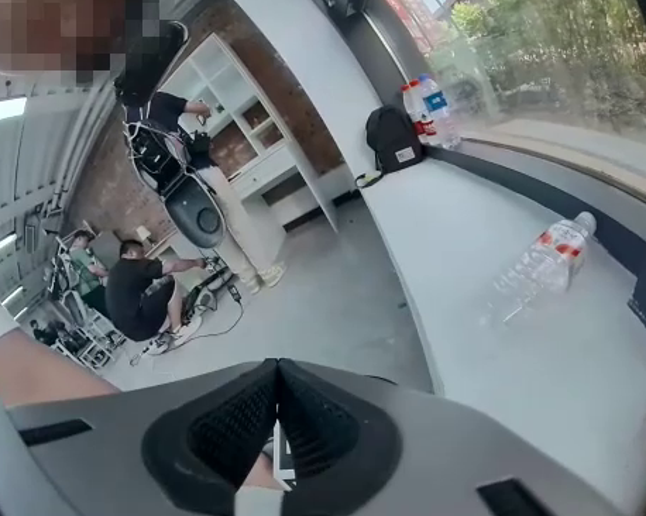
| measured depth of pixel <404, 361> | 655mm |
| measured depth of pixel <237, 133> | 1809mm |
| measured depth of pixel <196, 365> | 1086mm |
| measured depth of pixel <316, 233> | 1874mm |
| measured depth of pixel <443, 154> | 643mm |
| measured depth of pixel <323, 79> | 715mm |
